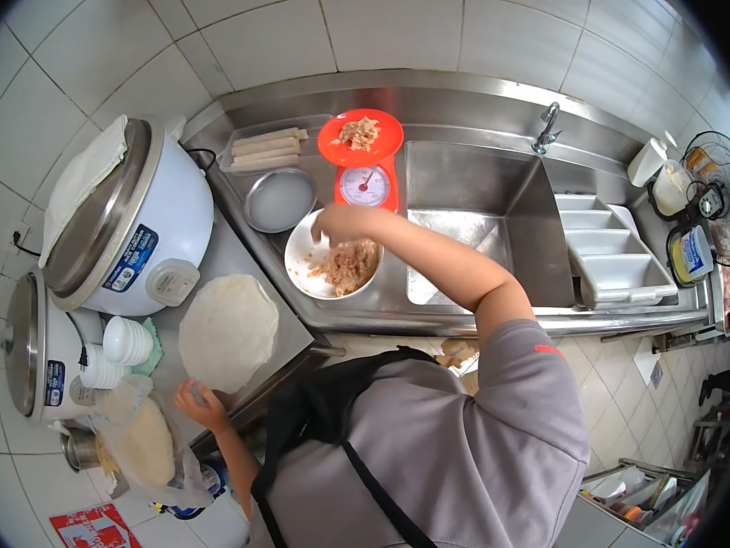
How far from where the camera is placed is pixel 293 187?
59.2 centimetres

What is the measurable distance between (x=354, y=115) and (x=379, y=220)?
305 mm

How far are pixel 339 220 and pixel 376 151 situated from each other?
21.4cm

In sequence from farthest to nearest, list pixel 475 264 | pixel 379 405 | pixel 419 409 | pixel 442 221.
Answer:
pixel 442 221 > pixel 475 264 > pixel 379 405 > pixel 419 409

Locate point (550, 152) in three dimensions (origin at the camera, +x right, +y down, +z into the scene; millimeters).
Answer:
(544, -352, 626)

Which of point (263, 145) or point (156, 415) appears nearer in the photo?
point (156, 415)

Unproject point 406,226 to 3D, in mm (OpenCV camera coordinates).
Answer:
(56, -64, 370)

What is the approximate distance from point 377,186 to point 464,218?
53.6 centimetres

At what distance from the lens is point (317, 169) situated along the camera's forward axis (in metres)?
0.72

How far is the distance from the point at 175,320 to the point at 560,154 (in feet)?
3.71

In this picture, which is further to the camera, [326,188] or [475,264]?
[326,188]

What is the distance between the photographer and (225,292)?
535mm

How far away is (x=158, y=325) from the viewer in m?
0.54

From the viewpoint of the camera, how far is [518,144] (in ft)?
2.13

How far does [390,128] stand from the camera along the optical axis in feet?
1.63

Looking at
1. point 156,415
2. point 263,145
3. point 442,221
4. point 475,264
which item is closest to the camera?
point 475,264

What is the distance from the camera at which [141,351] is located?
459 mm

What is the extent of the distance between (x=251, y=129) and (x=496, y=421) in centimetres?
86.5

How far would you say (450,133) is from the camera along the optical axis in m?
0.68

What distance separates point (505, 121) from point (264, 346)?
84.7 cm

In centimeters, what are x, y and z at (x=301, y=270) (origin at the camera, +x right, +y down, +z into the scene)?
(-13.0, -0.7, 56.2)

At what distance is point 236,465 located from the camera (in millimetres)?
404
